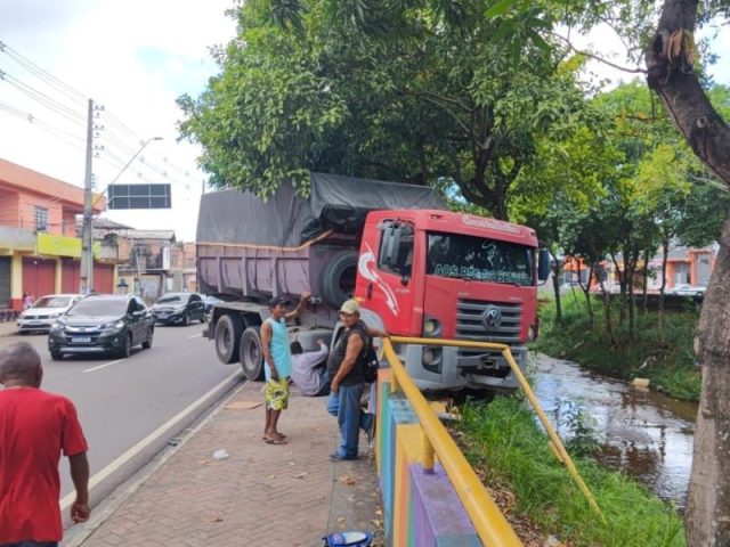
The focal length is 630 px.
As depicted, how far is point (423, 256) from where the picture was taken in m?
8.13

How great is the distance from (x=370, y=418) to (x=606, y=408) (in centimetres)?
793

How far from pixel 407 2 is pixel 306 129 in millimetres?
3698

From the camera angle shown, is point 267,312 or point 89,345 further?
point 89,345

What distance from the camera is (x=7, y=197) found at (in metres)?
29.4

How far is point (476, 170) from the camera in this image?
42.1ft

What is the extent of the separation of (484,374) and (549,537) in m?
4.05

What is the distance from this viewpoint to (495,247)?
879 centimetres

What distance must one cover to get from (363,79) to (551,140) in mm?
3237

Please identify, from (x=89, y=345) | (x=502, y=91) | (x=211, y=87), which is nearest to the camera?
(x=502, y=91)

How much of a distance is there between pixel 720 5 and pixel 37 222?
3202 centimetres

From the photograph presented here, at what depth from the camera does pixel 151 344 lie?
60.6 ft

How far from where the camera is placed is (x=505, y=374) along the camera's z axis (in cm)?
871

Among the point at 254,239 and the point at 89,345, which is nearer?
the point at 254,239

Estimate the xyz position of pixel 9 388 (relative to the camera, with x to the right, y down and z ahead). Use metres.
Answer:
(-1.73, 0.56, 3.06)

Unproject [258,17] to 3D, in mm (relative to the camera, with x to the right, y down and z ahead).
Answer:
(-1320, -3169, 7789)

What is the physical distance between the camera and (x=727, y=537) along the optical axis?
3.08 m

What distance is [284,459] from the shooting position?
21.7 ft

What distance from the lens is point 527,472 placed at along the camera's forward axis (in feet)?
18.3

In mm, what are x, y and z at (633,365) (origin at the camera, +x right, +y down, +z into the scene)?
(7436, 2542, 17422)

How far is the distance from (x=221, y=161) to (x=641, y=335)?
45.3ft

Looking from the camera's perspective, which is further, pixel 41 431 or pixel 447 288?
pixel 447 288

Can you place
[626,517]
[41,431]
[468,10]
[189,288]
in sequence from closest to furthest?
[41,431]
[626,517]
[468,10]
[189,288]
